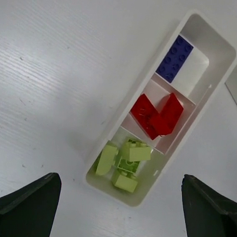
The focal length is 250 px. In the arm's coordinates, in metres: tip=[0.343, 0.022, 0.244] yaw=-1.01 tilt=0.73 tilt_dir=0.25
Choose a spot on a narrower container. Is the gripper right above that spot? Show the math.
Narrower container: at (216, 32)
Where the gripper would land: (84, 134)
Offset right in the picture ≈ 0.169 m
Offset up in the picture ≈ 0.137 m
Picture right, in the arm's axes = (cos(yaw), sin(yaw)) = (cos(-1.01), sin(-1.01)) = (0.532, -0.847)
Picture up, in the arm's axes = (-sin(yaw), cos(yaw)) = (0.847, 0.532)
Move = offset right * picture right + offset up * picture up = 0.169 * (0.532, -0.847) + 0.137 * (0.847, 0.532) = (0.206, -0.070) m
Goal = tip + move = (0.343, 0.022) + (0.206, -0.070) = (0.549, -0.048) m
Distance to move = sqrt(0.206^2 + (-0.070)^2) = 0.218 m
Lined up (within 0.02 m)? 0.218 >= 0.02, so no
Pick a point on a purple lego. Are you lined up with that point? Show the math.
Purple lego: at (175, 57)
Where the gripper would land: (84, 134)
Offset right in the picture ≈ 0.136 m
Offset up in the picture ≈ 0.113 m
Picture right, in the arm's axes = (cos(yaw), sin(yaw)) = (cos(-1.01), sin(-1.01)) = (0.532, -0.847)
Picture up, in the arm's axes = (-sin(yaw), cos(yaw)) = (0.847, 0.532)
Move = offset right * picture right + offset up * picture up = 0.136 * (0.532, -0.847) + 0.113 * (0.847, 0.532) = (0.168, -0.055) m
Goal = tip + move = (0.343, 0.022) + (0.168, -0.055) = (0.511, -0.033) m
Distance to move = sqrt(0.168^2 + (-0.055)^2) = 0.177 m
Lined up (within 0.02 m)? 0.177 >= 0.02, so no
